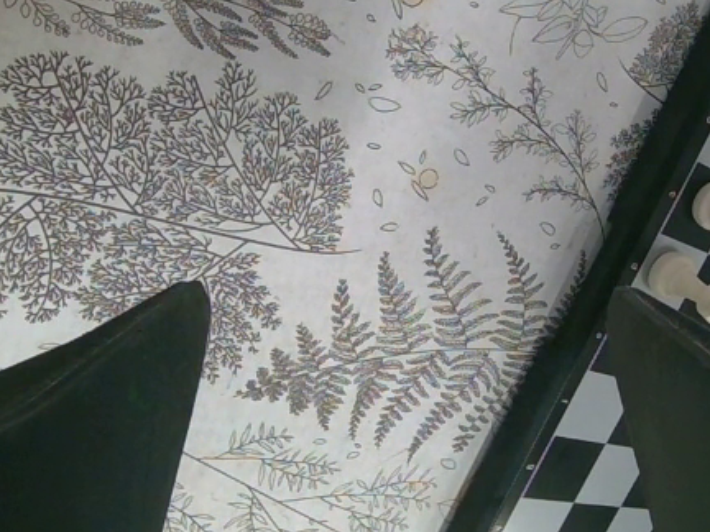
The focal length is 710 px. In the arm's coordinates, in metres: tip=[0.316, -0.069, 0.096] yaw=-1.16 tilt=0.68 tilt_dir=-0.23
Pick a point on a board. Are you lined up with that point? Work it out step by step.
Board: at (549, 519)
Spot straight below the gripper: (291, 183)
Gap right in the picture ≈ 0.103 m
Gap up in the picture ≈ -0.166 m
Picture right, in the arm's axes = (cos(yaw), sin(yaw)) = (cos(-1.16), sin(-1.16)) = (0.399, -0.917)
Picture up, in the arm's axes = (-sin(yaw), cos(yaw)) = (0.917, 0.399)
Move = gap right × picture right + gap up × picture up = 0.103 × (0.399, -0.917) + (-0.166) × (0.917, 0.399) = (-0.111, -0.161) m
New position = tip + move = (0.316, -0.069) + (-0.111, -0.161) = (0.205, -0.230) m
Distance to move = √((-0.111)² + (-0.161)²) = 0.196 m
Lined up (within 0.02 m)? 0.196 ≥ 0.02, so no
